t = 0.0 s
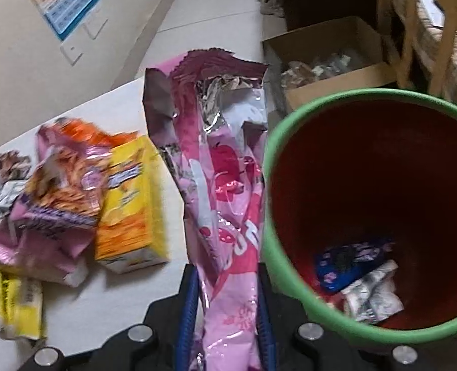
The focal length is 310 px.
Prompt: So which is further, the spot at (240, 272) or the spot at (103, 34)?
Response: the spot at (103, 34)

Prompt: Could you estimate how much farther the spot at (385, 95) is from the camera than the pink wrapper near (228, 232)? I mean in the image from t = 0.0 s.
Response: 17.3 centimetres

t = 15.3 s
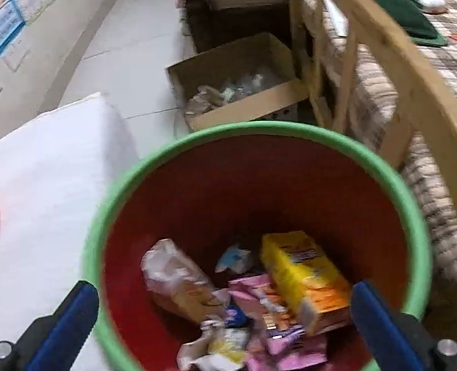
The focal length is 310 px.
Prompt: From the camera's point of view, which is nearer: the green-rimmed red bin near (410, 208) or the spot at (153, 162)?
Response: the green-rimmed red bin near (410, 208)

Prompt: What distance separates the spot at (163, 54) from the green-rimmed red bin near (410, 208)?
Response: 130.4 centimetres

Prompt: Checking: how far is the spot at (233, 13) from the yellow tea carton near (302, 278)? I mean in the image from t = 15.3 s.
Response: 69.5 centimetres

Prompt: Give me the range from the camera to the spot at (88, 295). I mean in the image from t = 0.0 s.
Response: 27.5 centimetres

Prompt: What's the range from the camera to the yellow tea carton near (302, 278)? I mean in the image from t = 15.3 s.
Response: 30.1 centimetres

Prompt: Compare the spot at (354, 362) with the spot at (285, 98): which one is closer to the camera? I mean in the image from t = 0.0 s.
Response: the spot at (354, 362)

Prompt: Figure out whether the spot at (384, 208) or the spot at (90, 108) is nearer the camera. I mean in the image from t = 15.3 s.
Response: the spot at (384, 208)

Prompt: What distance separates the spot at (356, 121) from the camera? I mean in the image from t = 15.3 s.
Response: 39.5 centimetres

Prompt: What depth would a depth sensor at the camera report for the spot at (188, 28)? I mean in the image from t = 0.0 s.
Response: 142.6 centimetres

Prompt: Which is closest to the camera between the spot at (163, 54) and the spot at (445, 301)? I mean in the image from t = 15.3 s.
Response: the spot at (445, 301)

